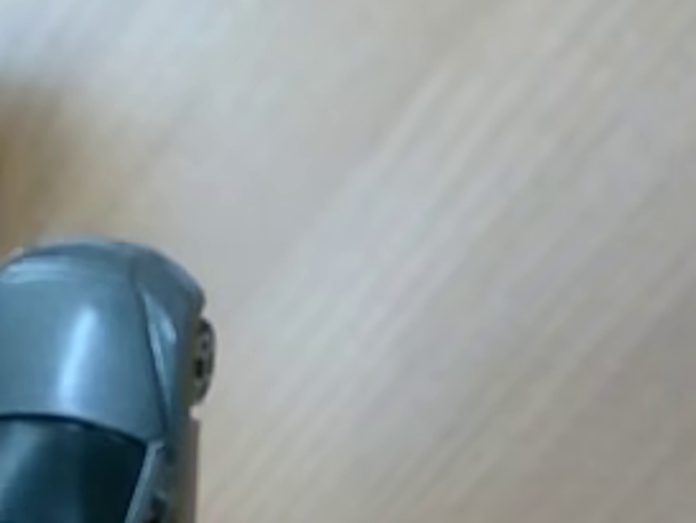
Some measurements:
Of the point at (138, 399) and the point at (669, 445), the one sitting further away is the point at (669, 445).
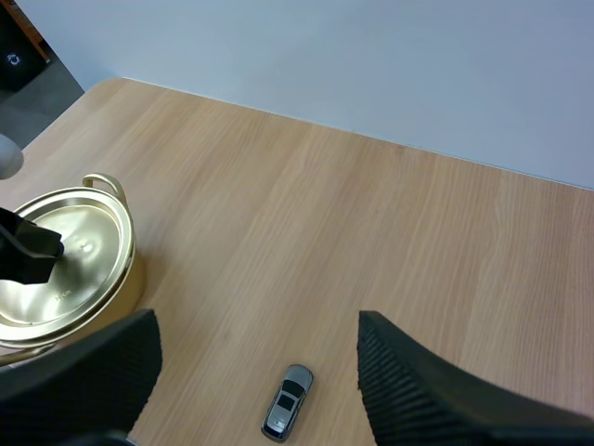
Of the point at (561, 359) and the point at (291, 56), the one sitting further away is the point at (291, 56).
